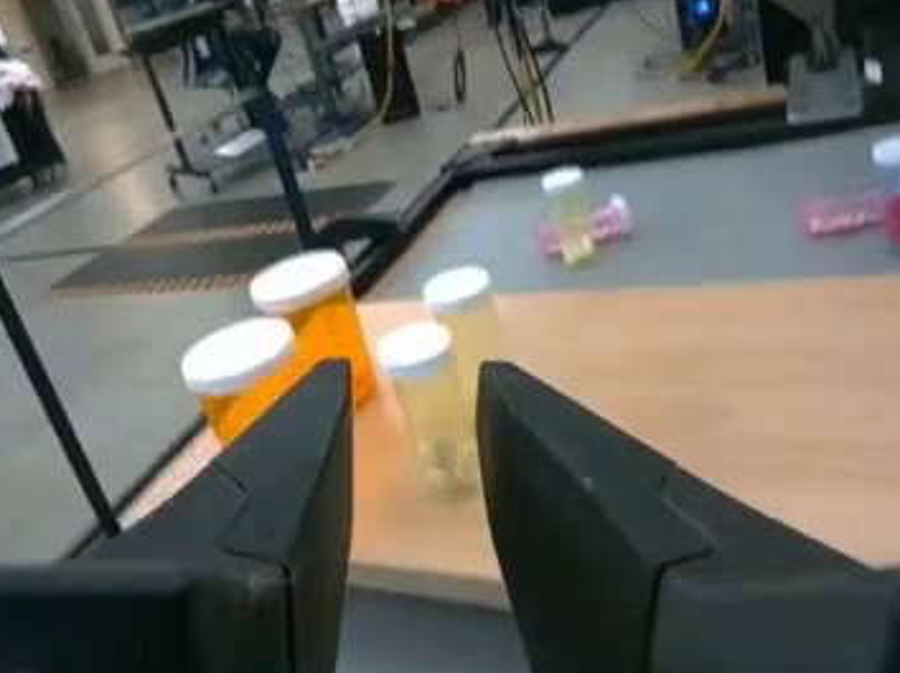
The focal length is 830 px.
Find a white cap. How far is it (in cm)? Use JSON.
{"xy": [242, 354], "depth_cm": 35.4}
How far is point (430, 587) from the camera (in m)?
0.292
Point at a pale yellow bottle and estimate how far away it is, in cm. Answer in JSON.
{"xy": [565, 181], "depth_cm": 57.3}
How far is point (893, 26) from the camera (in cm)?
60.6
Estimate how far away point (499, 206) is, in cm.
71.1
